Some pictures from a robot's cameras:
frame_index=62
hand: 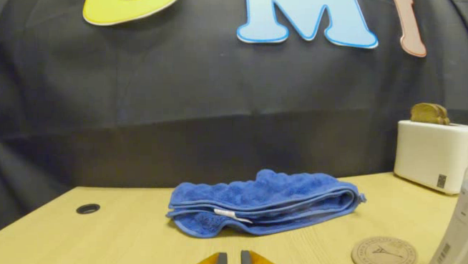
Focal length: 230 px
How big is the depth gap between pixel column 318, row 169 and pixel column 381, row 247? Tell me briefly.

12.2 inches more distance.

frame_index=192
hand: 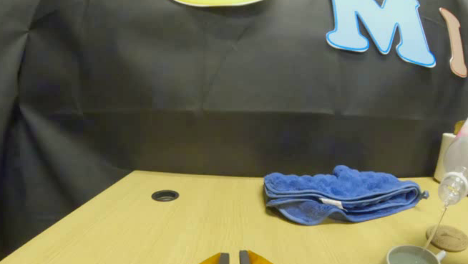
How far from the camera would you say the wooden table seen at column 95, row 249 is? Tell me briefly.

Around 8.8 inches.

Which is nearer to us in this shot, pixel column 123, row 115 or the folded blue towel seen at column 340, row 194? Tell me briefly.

The folded blue towel seen at column 340, row 194, by the look of it.

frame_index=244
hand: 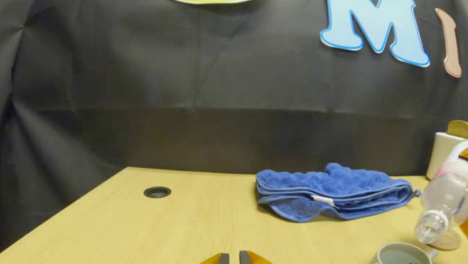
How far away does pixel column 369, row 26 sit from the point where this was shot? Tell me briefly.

Roughly 19.1 inches from the viewpoint.

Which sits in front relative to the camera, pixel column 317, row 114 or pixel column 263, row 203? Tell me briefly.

That would be pixel column 263, row 203.

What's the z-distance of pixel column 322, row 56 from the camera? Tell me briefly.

It's roughly 20.0 inches from the lens.

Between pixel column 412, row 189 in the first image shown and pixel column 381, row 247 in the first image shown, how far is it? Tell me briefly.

It's about 11.2 inches.

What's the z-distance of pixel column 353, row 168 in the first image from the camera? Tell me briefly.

21.2 inches.

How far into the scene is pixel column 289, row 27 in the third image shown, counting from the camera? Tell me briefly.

Around 19.8 inches.

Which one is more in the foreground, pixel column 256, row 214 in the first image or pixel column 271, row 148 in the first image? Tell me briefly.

Pixel column 256, row 214 in the first image is nearer.

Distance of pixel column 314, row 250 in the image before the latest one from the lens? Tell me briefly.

10.3 inches or so.

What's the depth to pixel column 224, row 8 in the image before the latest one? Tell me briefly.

I'd estimate 19.4 inches.

